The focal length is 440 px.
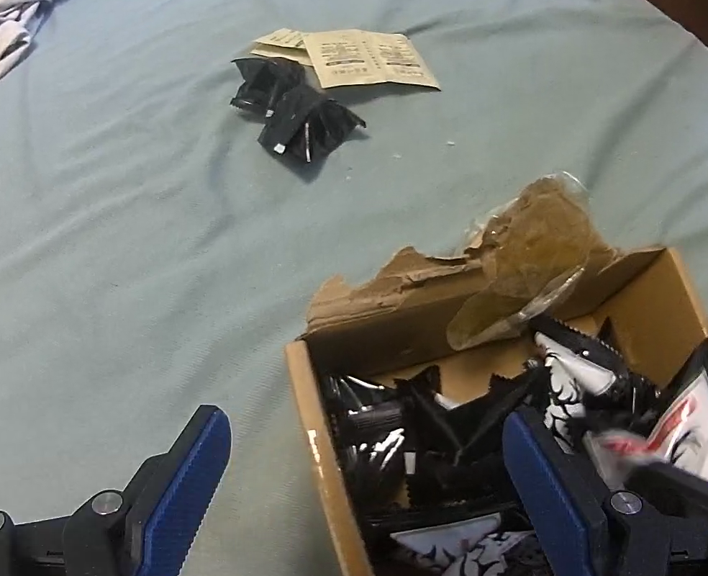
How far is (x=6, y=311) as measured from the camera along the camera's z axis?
0.219m

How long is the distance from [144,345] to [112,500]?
150mm

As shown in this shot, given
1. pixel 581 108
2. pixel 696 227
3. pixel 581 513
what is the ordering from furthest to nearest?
pixel 581 108 → pixel 696 227 → pixel 581 513

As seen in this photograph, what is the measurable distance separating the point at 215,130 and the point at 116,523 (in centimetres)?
26.0

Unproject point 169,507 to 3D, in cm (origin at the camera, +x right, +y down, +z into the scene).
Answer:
(-3.7, 4.4, 7.6)

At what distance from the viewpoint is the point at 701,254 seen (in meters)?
0.227

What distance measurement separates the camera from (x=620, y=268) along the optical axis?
17.0cm

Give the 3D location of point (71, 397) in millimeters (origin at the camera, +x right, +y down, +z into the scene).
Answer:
(-151, 58, 197)

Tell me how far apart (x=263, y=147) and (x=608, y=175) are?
0.227 meters

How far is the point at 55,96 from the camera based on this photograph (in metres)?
0.311

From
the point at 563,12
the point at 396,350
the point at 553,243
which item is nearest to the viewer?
the point at 553,243

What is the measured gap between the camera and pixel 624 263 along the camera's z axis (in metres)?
0.165

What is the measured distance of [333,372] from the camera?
177mm

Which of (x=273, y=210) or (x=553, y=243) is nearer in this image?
(x=553, y=243)

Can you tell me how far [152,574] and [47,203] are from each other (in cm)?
28.5

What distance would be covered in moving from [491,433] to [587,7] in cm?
46.3

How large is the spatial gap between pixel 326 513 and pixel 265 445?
3.02 inches

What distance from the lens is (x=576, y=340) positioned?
164 mm

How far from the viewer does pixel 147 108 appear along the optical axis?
0.951 ft

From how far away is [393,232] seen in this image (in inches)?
9.31

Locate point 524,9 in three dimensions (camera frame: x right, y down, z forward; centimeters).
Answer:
(16.4, -27.2, 34.8)

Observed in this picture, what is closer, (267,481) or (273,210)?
(267,481)

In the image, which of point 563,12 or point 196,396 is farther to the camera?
point 563,12
